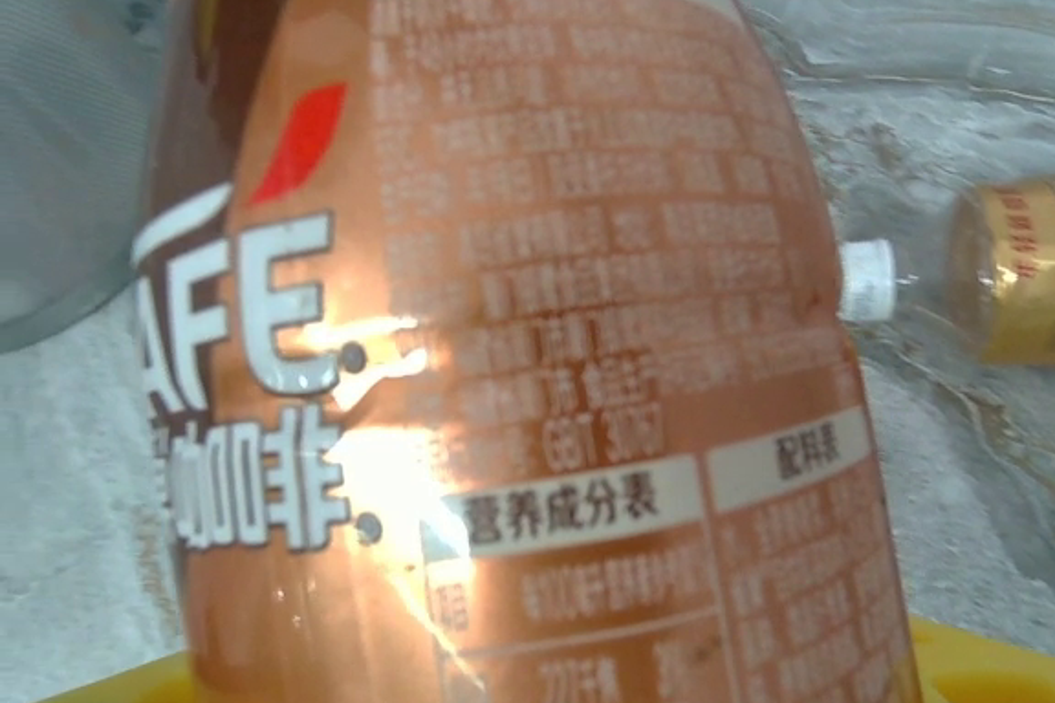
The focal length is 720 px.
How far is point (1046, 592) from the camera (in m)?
0.237
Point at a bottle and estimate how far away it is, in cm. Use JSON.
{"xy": [552, 346], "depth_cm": 5.3}
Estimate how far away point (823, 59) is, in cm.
37.8
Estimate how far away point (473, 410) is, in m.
0.051
